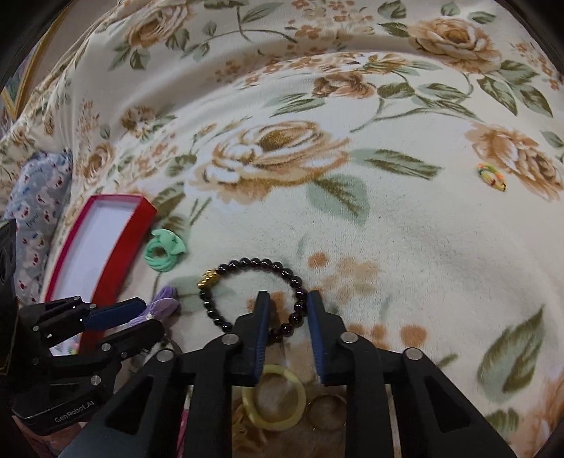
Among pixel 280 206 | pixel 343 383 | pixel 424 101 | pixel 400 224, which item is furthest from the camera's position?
pixel 424 101

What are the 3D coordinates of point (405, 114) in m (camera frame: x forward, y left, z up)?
(0.171, -0.124, 0.132)

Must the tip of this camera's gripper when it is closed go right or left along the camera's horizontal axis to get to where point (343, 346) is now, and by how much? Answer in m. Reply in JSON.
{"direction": "right", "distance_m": 0.021}

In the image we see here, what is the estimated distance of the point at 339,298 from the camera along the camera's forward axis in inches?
4.41

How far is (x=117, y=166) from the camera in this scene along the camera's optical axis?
0.362 meters

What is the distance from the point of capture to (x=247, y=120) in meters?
0.237

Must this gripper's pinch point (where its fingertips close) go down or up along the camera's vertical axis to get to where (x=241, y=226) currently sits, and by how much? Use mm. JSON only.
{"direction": "up", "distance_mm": 48}

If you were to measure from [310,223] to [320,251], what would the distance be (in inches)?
0.83

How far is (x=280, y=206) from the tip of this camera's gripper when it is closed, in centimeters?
6.6

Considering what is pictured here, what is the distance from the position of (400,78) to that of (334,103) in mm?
125

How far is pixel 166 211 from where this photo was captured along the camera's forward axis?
0.207 m

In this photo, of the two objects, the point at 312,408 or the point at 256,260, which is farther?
the point at 256,260

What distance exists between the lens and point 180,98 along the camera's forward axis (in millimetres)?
336

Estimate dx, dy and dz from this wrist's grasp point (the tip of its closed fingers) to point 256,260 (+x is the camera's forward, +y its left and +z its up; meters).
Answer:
(0.008, 0.020, 0.025)

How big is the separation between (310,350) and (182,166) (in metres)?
0.246

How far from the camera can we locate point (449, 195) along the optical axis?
4.61 inches

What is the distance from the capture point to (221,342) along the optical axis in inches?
2.94

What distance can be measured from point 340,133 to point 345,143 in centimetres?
1.7

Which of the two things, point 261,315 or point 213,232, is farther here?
point 213,232

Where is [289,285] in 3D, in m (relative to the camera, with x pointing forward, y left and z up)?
(0.124, -0.002, -0.026)

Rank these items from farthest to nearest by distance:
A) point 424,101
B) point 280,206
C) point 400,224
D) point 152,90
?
point 152,90 → point 424,101 → point 280,206 → point 400,224

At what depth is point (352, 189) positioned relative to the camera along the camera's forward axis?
0.141 meters

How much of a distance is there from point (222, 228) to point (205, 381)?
0.406ft

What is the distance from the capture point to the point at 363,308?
4.14 inches

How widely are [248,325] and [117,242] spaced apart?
17.1 cm

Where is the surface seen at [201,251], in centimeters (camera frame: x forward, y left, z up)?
(15.9, 6.6, -0.8)
